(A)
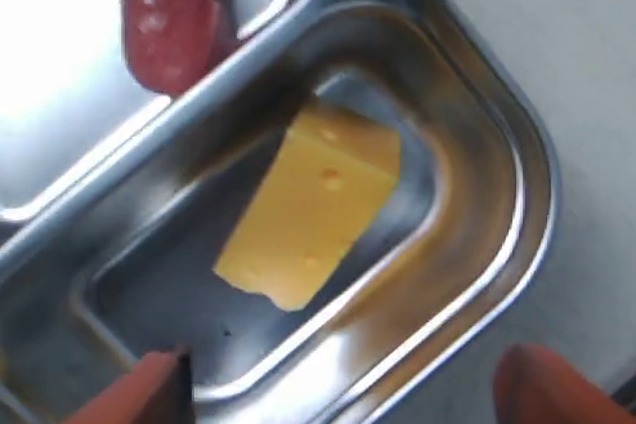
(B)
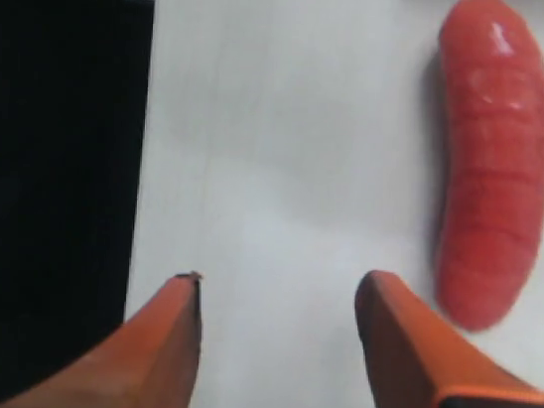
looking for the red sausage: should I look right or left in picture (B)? right
